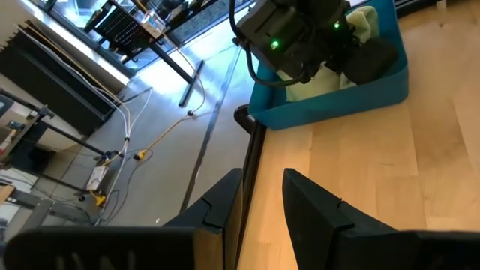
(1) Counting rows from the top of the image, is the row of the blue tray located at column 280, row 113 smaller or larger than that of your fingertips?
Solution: smaller
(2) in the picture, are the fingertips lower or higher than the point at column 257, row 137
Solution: lower
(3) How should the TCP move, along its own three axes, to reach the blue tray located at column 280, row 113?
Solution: 5.6 cm to the right, 5.0 cm down and 31.7 cm forward
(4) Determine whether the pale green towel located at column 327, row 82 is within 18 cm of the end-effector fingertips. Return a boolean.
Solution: false
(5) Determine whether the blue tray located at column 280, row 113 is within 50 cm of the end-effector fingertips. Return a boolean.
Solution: true
